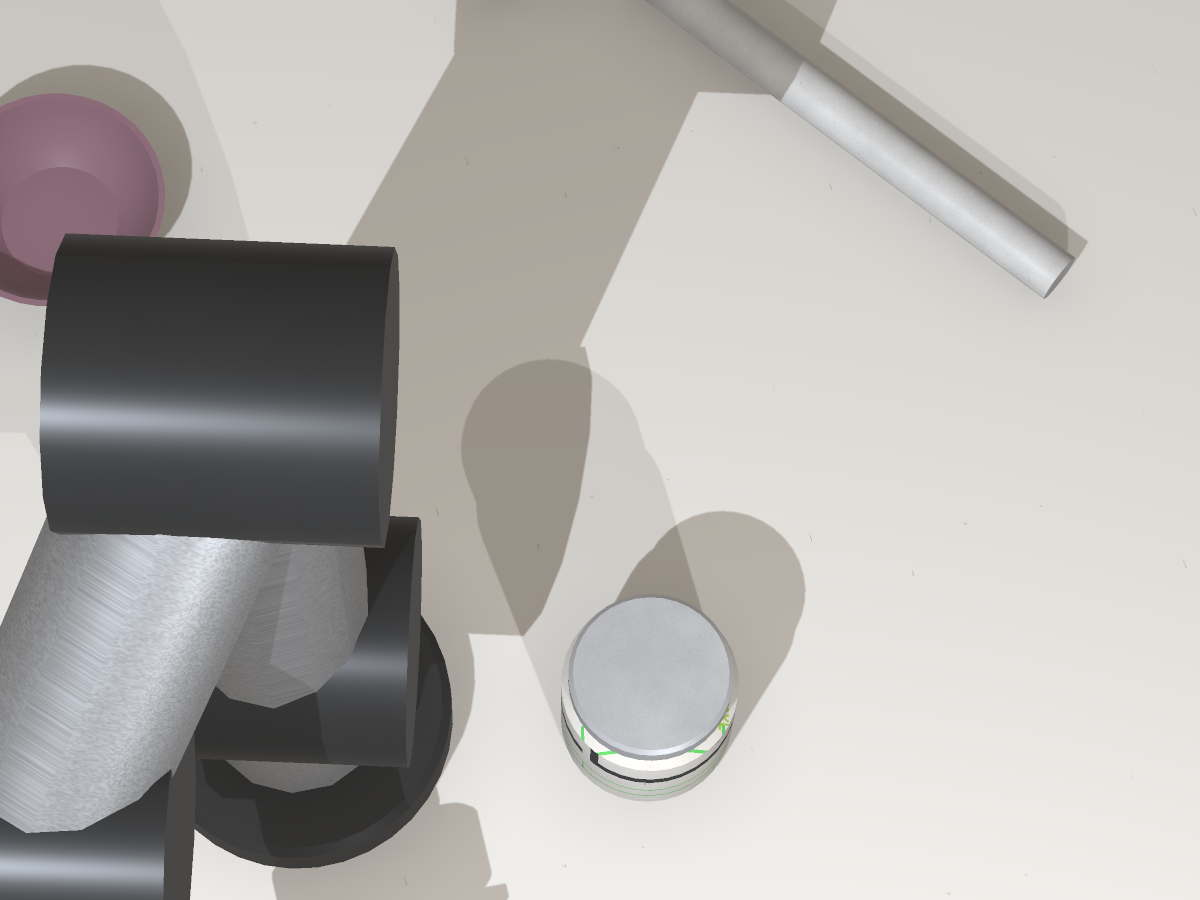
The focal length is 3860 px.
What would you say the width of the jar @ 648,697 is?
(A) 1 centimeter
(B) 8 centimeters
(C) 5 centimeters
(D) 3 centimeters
(B) 8 centimeters
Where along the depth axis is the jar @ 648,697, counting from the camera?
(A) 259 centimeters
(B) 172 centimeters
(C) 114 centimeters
(B) 172 centimeters
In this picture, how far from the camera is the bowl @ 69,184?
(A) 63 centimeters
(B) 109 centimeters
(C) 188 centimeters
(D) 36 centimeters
(C) 188 centimeters
